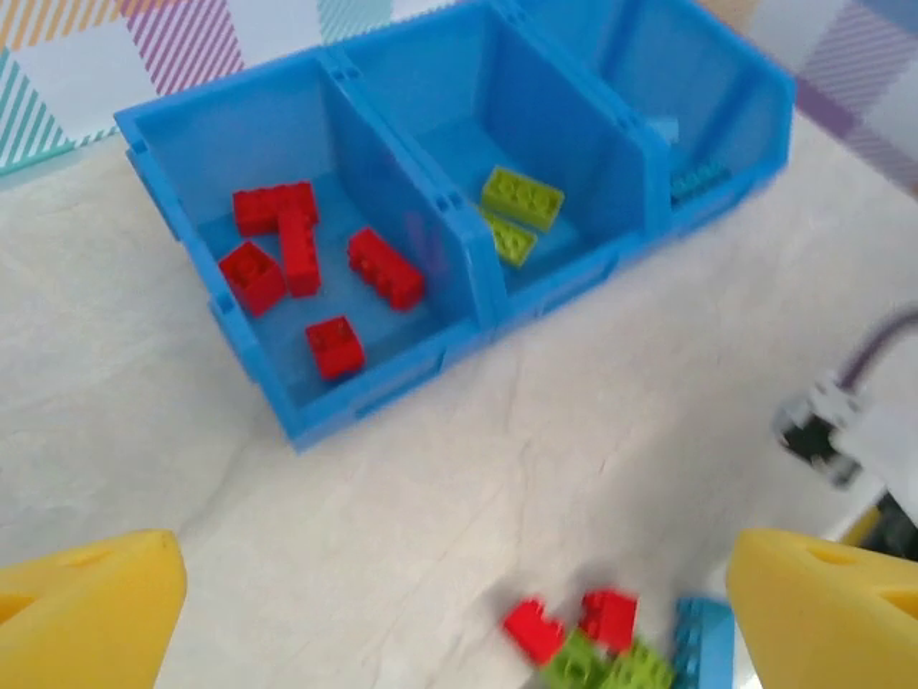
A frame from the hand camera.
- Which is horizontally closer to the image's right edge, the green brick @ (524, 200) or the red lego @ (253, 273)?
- the green brick
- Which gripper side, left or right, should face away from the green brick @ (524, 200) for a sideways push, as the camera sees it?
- left
